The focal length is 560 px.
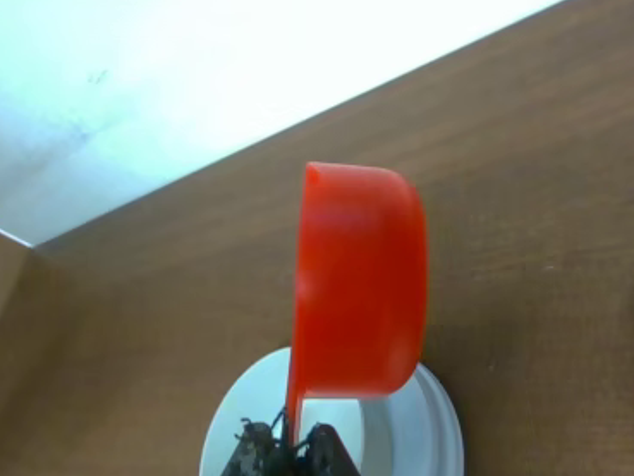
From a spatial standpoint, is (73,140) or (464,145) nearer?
(464,145)

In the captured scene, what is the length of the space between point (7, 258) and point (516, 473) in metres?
0.975

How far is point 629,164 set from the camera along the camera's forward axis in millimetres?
357

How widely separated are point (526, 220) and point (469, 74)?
17.6 cm

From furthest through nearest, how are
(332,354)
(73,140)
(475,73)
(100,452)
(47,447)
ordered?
(73,140) → (47,447) → (100,452) → (475,73) → (332,354)

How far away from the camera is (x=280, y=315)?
1.615 feet

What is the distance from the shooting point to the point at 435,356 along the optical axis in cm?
37.3

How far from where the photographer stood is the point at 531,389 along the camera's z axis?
0.321 m

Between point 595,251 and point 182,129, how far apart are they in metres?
0.502

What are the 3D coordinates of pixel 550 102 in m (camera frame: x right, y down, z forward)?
(0.175, -0.102, 0.424)

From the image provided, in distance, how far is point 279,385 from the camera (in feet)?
1.159

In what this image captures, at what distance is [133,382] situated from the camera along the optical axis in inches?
23.09

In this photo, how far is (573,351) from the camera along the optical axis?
1.045ft

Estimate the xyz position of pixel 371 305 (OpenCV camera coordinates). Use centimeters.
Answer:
(1.0, 1.2, 10.2)

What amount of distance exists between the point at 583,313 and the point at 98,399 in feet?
1.675

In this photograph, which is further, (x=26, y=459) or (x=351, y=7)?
(x=26, y=459)

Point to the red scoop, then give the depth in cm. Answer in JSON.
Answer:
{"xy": [356, 284], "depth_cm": 10.2}

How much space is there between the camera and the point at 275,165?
0.627m
